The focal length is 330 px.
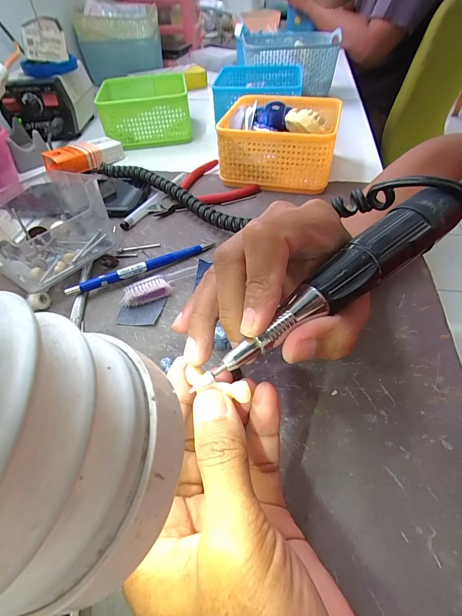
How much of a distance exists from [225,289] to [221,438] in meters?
0.06

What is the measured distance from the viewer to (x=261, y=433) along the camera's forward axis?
0.14 metres

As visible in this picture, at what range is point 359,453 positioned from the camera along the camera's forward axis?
0.18m

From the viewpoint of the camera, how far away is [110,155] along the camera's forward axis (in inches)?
17.70

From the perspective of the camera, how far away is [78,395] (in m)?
0.06

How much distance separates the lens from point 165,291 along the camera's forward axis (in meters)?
0.27

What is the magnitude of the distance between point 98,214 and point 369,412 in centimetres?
25.0

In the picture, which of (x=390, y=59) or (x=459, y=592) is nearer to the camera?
(x=459, y=592)

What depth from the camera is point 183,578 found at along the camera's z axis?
0.349 feet

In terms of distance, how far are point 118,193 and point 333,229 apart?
33.5cm

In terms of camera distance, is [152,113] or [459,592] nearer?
[459,592]

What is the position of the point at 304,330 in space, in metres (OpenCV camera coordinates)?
(0.032, 0.010, 0.144)

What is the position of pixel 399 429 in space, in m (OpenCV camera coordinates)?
(0.099, 0.071, 0.191)

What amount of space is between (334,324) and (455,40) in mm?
1083

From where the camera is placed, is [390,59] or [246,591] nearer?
[246,591]

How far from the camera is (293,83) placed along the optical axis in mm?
559

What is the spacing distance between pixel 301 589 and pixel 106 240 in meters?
0.28

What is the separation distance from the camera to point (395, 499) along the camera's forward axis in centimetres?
16.7

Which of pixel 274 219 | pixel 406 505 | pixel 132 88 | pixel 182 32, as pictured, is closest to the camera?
pixel 274 219

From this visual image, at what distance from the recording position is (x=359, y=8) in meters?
0.91

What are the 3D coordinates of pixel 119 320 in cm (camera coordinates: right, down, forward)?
(-8.8, 1.0, 25.7)

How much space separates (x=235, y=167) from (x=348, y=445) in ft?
1.02

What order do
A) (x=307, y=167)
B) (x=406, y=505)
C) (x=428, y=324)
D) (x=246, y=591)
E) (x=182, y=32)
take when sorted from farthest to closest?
(x=182, y=32) → (x=307, y=167) → (x=428, y=324) → (x=406, y=505) → (x=246, y=591)
